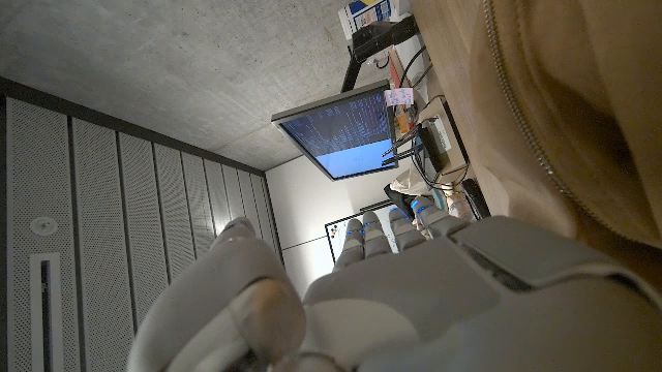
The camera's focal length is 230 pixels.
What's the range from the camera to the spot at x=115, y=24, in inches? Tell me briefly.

From the lens, the spot at x=115, y=24 is about 36.2in away.

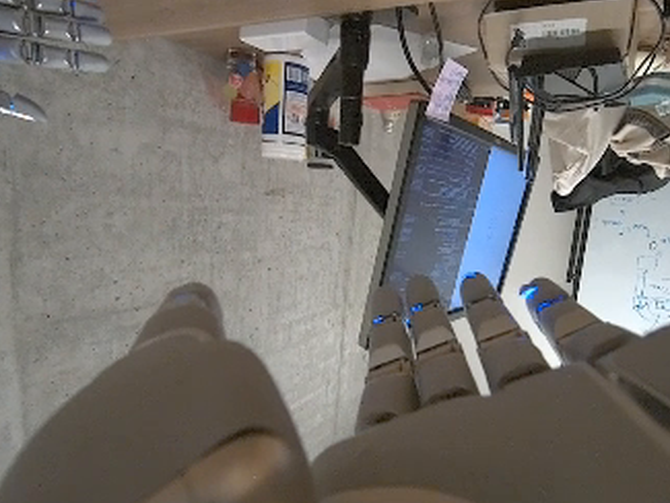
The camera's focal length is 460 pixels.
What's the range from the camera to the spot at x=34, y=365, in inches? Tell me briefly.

From the lens, the spot at x=34, y=365 is about 35.9in away.

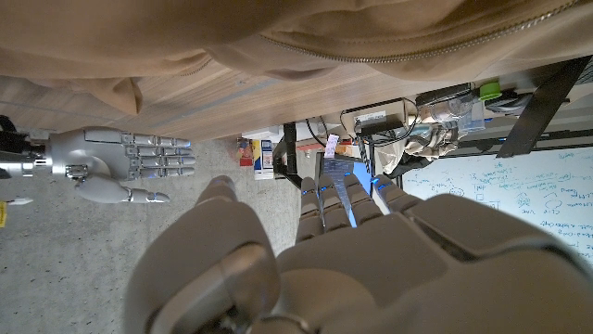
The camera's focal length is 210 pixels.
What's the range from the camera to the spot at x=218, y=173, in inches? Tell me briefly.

From the lens, the spot at x=218, y=173 is about 44.6in away.

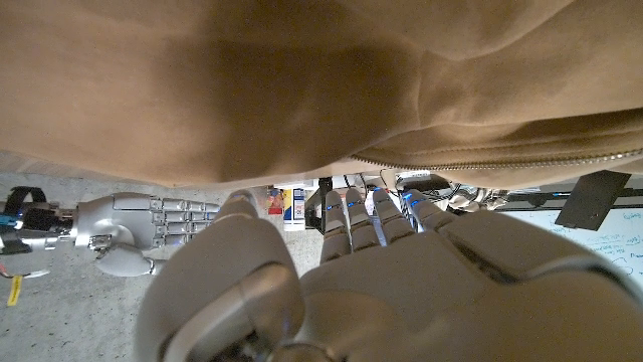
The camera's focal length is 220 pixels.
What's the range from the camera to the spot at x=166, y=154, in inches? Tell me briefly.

From the lens, the spot at x=166, y=154 is about 4.3in away.

